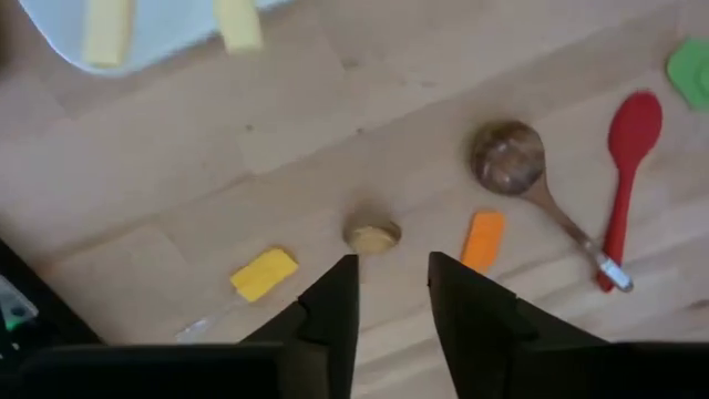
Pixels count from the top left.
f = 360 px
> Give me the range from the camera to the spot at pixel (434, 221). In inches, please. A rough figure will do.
Its depth is about 13 in.
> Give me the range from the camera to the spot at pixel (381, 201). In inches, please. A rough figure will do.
Its depth is about 12 in.
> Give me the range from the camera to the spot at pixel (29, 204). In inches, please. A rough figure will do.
Its depth is about 11 in.
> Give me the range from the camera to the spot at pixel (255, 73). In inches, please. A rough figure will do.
Its depth is about 10 in.
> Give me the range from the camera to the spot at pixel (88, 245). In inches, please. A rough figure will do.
Its depth is about 12 in.
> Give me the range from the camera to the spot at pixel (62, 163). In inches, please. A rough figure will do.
Its depth is about 11 in.
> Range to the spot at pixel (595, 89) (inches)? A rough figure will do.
Depth: 11 in.
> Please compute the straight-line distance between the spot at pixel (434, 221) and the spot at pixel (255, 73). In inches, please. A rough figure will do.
7 in or so.
